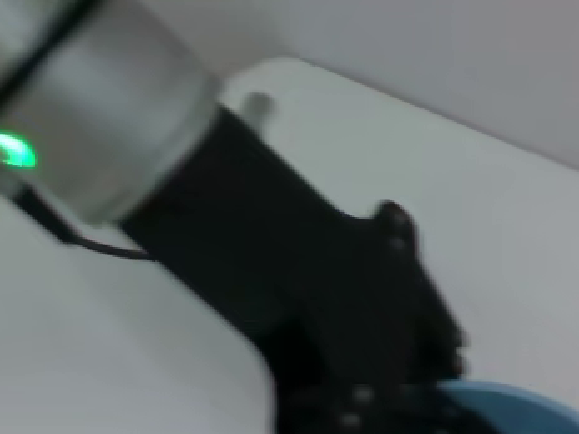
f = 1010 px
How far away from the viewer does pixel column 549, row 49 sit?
23 inches
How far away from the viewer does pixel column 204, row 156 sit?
12 inches
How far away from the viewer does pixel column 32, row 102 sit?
11 inches
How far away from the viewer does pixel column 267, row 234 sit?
12 inches
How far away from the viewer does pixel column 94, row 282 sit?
26 inches
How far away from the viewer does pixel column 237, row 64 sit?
37 inches
